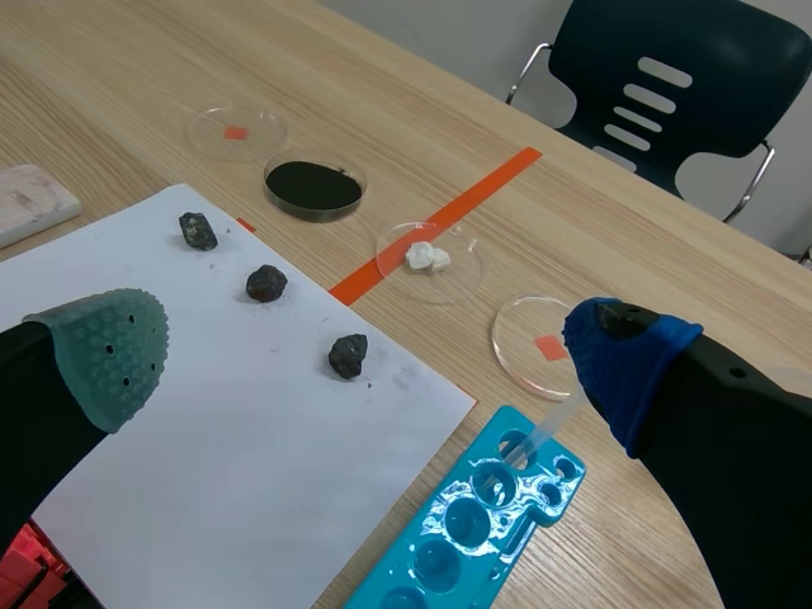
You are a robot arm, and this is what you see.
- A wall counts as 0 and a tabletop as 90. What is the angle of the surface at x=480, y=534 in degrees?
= 20
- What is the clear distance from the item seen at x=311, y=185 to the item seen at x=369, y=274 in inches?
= 1.8
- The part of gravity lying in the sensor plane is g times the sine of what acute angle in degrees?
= 41
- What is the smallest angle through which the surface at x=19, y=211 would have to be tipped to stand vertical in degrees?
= 86
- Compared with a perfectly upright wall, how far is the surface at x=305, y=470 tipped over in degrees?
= 89
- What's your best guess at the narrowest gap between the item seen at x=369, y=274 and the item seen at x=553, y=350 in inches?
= 4.8
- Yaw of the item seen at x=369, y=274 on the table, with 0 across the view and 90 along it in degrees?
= 51
